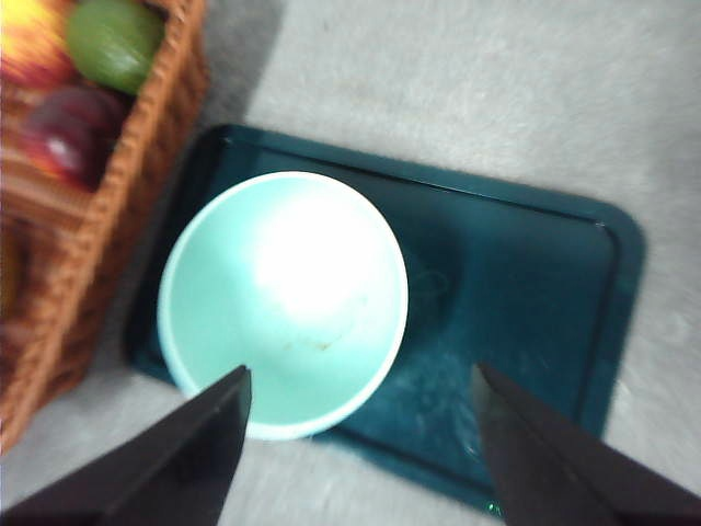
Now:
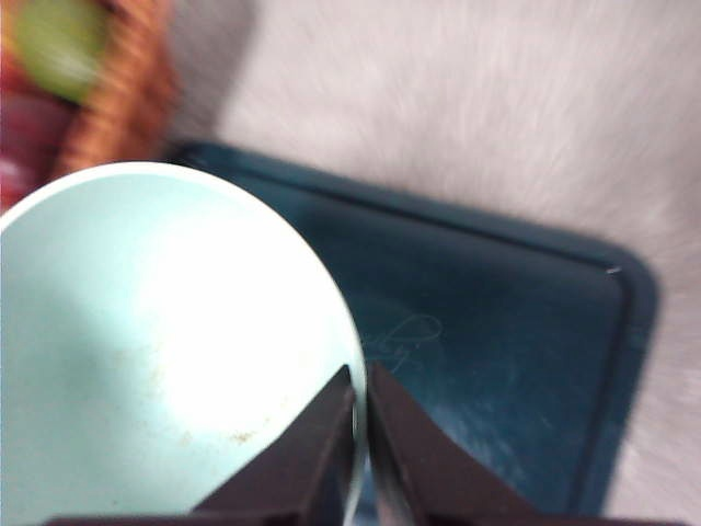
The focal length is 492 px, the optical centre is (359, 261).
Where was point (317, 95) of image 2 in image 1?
[333, 81]
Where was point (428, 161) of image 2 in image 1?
[434, 136]
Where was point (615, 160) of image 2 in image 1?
[603, 130]
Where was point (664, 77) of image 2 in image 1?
[646, 56]
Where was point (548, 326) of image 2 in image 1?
[544, 276]
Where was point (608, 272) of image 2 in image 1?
[597, 225]
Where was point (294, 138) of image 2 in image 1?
[312, 119]
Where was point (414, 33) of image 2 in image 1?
[421, 25]
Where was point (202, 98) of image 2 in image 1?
[230, 87]
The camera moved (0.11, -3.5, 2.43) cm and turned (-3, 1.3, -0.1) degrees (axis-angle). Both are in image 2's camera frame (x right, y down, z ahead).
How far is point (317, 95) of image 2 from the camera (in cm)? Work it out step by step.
Match in image 1: (333, 81)
Lens distortion: small
With the camera's turn undone = (333, 81) rotated by (3, -1.3, 0.1) degrees = (321, 51)
Disparity in y = 51 - 95 = -44 px
Pixels from centre = 51 - 261 = -210 px
Depth = (focal length * move down - pixels from centre * move ahead) / disparity = (492 * (-3.5) - (-210) * 2.43) / (-44) = (-1722 - (-510.3)) / (-44) = -1211.7 / (-44) = 27.5 cm
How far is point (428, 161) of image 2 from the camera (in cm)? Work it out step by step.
Match in image 1: (434, 136)
Lens distortion: small
With the camera's turn undone = (434, 136) rotated by (3, -1.3, 0.1) degrees = (424, 109)
Disparity in y = 109 - 161 = -52 px
Pixels from centre = 109 - 261 = -152 px
Depth = (focal length * move down - pixels from centre * move ahead) / disparity = (492 * (-3.5) - (-152) * 2.43) / (-52) = (-1722 - (-369.36)) / (-52) = -1352.64 / (-52) = 26.0 cm
